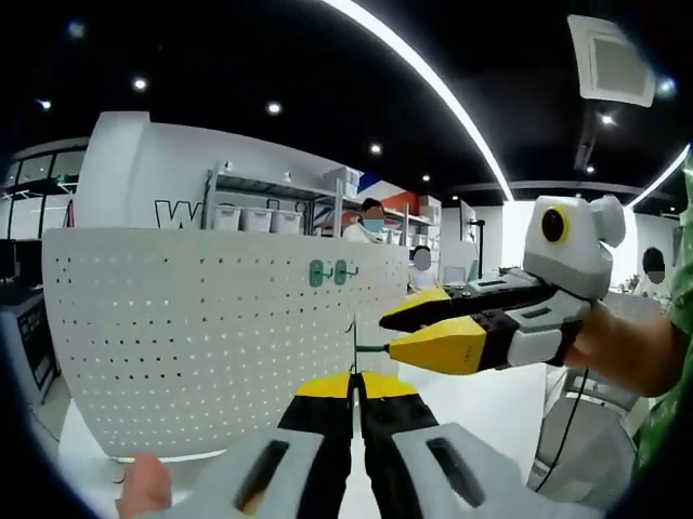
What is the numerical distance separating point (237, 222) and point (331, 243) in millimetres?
1934

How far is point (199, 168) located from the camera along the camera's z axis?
6.661 feet

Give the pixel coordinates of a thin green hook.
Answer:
[353, 348]

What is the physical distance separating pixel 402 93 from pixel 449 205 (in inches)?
154.55

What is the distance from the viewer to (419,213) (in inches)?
198.02

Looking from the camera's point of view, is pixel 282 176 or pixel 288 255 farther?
pixel 282 176

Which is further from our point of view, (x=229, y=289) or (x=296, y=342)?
(x=296, y=342)

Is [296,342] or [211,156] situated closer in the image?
[296,342]

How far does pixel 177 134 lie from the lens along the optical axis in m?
1.74

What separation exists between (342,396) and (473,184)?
550.5 centimetres

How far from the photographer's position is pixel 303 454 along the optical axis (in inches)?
1.72

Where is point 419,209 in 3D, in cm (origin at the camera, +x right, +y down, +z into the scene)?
(157.5, -130.3, 508.6)

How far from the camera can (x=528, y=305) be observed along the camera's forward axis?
0.362 ft

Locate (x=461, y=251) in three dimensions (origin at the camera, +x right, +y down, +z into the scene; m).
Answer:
(2.631, -0.326, 5.055)

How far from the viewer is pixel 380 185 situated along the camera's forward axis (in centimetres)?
423.5

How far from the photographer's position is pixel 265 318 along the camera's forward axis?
1.025ft

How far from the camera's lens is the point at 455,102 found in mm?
1558

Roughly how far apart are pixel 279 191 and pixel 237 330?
100.90 inches
